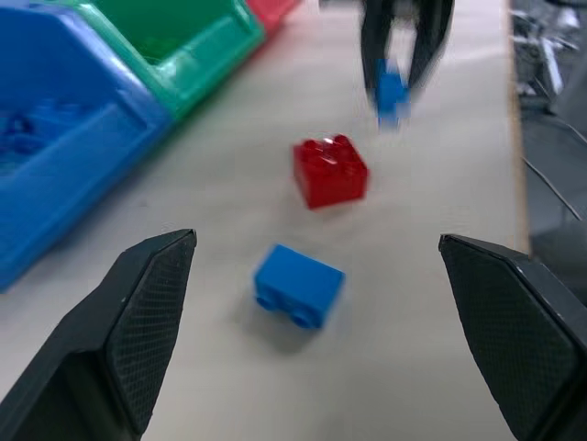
Prompt: the red block located at (330,172) further from lens than point (44,201)
True or false?
Response: true

Prompt: Is the distance from the camera to point (235,55) smaller than the distance from the camera to point (319,189)? True or false?
Response: false

Prompt: Camera-wise, point (66,169) or point (427,66), which is closer?
Response: point (66,169)

Prompt: Depth of point (510,117) from the viewer?
Response: about 23.8 centimetres

Prompt: Depth of point (328,356) from the viewer?
Response: about 13.4 centimetres

Prompt: How far are point (328,356) and the red block located at (330,172) from each other?
Response: about 8.7 centimetres

Prompt: Between point (319,189) and point (235,55), how far is it?
Response: about 12.5 centimetres

Prompt: So how far is point (427,66) from point (510,117)?
Response: about 9.0 centimetres

